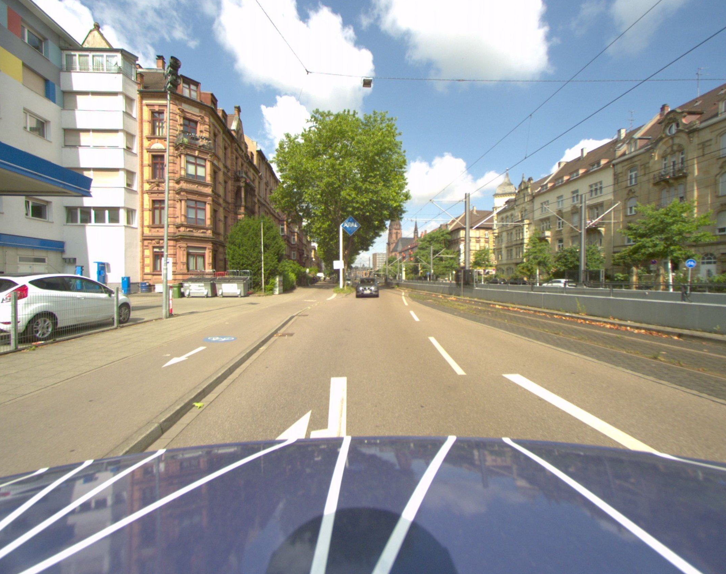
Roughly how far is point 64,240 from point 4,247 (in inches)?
161

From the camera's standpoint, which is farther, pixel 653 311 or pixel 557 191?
pixel 557 191

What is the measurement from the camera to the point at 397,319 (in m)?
11.7

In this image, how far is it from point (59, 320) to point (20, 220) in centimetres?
1961

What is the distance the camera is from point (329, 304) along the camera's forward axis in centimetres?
1868

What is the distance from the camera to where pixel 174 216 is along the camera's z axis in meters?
23.4

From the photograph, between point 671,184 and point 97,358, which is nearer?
point 97,358

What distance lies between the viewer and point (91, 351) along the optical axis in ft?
19.8

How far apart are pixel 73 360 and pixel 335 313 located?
998 cm

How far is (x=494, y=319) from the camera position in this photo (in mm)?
11385

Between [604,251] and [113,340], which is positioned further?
[604,251]

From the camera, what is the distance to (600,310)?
10403mm

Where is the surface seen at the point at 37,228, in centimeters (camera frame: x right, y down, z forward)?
(-2170, -390, 1942)

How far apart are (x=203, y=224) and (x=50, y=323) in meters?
21.0

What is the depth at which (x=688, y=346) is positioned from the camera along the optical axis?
23.5ft

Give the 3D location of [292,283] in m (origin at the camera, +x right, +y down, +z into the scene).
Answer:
(-7.23, -0.40, 30.91)

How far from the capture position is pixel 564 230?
50.2m

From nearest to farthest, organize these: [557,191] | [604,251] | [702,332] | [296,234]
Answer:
[702,332] < [604,251] < [557,191] < [296,234]

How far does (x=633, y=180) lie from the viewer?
41.1 metres

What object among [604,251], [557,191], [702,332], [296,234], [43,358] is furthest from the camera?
[296,234]

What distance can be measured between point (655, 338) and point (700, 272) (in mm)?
35507

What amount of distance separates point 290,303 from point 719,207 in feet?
132

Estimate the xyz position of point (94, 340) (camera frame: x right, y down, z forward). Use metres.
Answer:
(-6.23, 1.24, 6.87)
